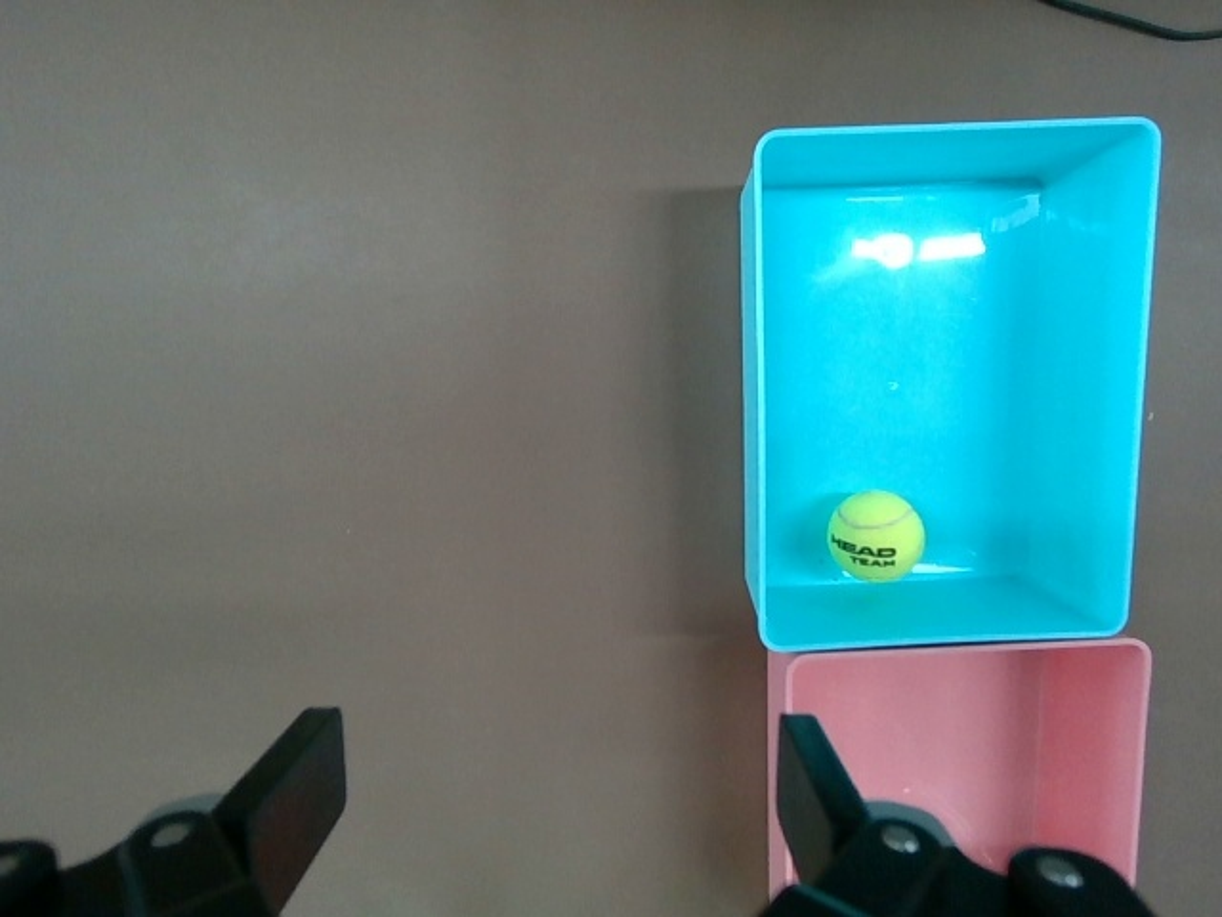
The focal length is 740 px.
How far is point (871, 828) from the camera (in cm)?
10.8
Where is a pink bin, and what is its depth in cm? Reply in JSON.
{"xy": [1012, 740], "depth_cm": 59.3}
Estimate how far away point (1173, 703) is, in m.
0.593
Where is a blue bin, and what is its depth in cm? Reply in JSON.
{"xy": [948, 276], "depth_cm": 54.2}
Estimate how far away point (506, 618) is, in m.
0.574
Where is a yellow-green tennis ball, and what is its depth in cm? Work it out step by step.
Location: (875, 530)
Edge pixels: (842, 503), (910, 570)
Size in pixels = sqrt((910 - 842)**2 + (570 - 503)**2) = 95 px
True size ~ 6.5 cm
Distance from the camera = focal length * true size / size in pixels = 740 * 6.5 / 95 = 50.6 cm
